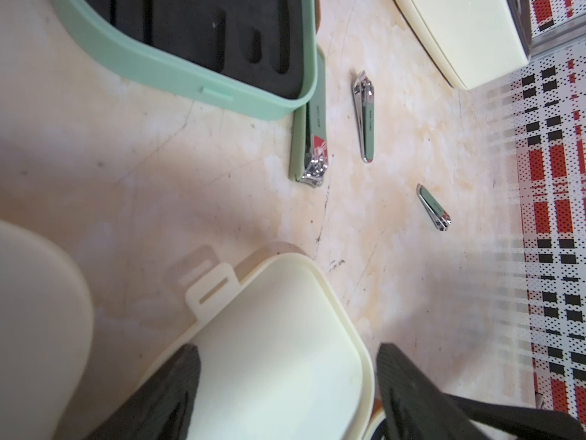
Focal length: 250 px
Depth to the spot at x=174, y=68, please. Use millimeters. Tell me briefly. About 83 mm.
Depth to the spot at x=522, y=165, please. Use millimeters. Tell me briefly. About 606 mm.
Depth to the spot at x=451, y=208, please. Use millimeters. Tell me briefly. About 284 mm.
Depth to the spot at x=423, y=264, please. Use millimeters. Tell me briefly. About 233 mm.
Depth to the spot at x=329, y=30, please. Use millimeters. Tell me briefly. About 167 mm.
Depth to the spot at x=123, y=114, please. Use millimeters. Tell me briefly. About 87 mm.
